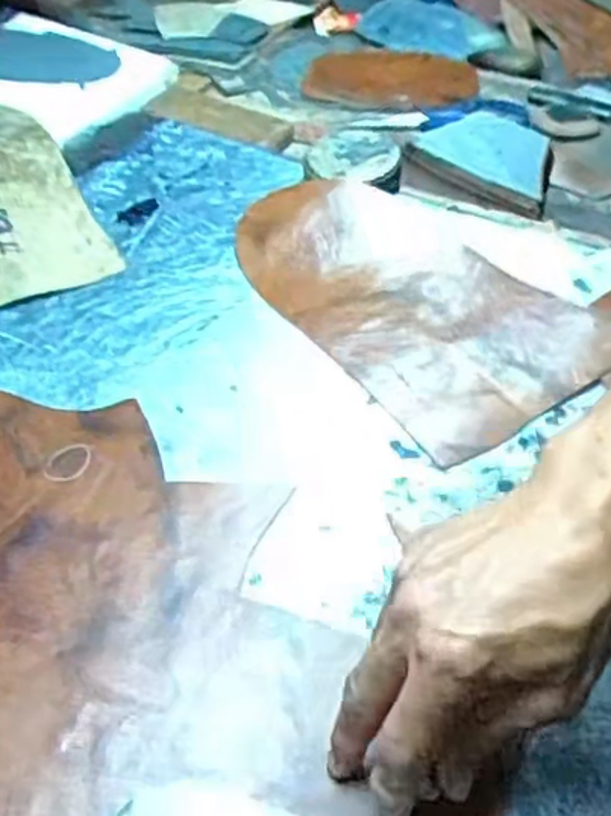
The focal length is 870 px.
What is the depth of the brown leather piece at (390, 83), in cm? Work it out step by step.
Edges: (303, 81), (479, 82)
Real size ≈ 17.7 cm
Size in the image = √((479 - 303)² + (82 - 81)²) = 176 px
Depth = focal length × real size / size in the image = 870 × 17.7 / 176 = 87.5 cm
